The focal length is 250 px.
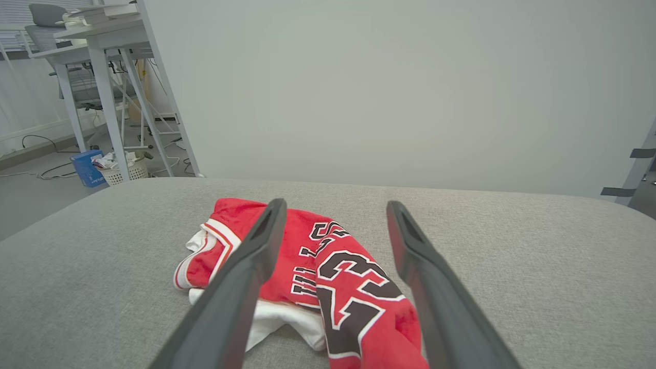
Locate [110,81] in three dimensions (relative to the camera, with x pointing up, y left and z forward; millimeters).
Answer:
(434, 917, 1020)

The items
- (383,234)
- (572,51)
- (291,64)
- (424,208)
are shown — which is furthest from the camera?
(291,64)

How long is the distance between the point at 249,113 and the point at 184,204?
0.367 meters

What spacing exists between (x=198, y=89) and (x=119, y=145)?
0.688 metres

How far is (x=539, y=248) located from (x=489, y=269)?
0.269ft

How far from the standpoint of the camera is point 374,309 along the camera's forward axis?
16.8 cm

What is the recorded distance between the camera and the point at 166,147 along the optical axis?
2119 millimetres

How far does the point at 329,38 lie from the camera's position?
56.4 centimetres

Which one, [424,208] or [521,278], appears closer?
[521,278]

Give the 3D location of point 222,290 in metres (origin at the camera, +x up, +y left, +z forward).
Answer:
(-0.028, 0.028, 0.067)

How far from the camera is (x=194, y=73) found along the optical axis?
0.713 meters

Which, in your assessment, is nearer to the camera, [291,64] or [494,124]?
[494,124]

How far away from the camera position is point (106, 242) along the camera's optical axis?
1.187 feet

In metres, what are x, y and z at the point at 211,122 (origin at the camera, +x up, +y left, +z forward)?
(0.194, 0.362, 0.777)

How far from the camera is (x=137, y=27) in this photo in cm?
83.8

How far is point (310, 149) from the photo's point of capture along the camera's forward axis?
714 millimetres

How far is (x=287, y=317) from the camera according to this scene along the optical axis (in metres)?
0.207

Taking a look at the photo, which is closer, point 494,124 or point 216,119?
point 494,124

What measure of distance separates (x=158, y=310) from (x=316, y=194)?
0.275 metres

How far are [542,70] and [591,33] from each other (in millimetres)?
92

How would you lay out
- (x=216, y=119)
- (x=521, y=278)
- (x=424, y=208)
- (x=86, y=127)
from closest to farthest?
(x=521, y=278) < (x=424, y=208) < (x=216, y=119) < (x=86, y=127)

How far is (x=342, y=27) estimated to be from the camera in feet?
1.788

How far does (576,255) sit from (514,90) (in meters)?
0.369
